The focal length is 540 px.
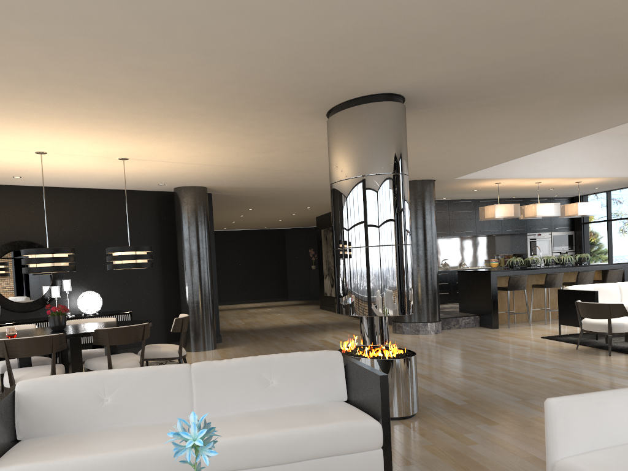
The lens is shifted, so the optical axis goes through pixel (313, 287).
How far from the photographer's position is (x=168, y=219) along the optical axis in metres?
9.34

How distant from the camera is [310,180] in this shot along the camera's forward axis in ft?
29.3

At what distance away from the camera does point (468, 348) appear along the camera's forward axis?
8.01 metres

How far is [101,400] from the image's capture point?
123 inches

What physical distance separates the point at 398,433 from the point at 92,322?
4295mm

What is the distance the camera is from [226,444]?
8.85 ft

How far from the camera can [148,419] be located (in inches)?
124

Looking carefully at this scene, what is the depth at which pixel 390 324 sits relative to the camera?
11369 mm

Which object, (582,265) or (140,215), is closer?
(140,215)

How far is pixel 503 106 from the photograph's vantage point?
16.5 ft

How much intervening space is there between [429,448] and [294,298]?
16671 millimetres

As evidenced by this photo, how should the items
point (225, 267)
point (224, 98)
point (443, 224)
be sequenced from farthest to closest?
point (225, 267) > point (443, 224) > point (224, 98)

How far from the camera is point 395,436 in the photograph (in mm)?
4190

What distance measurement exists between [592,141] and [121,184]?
8.61 meters

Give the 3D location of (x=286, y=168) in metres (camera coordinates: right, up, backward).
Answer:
(-0.39, 1.69, -7.75)

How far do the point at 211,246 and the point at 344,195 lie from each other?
5.54m

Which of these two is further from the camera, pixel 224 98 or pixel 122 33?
pixel 224 98

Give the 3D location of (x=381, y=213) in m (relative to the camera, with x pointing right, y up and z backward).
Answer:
(0.56, 0.61, -4.51)

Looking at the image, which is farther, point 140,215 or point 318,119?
point 140,215

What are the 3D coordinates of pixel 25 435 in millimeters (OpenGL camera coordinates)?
(-1592, -818, -2987)

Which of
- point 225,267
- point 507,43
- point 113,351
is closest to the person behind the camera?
point 507,43

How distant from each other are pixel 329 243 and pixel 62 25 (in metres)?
12.0

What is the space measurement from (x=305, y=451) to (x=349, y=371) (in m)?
0.75
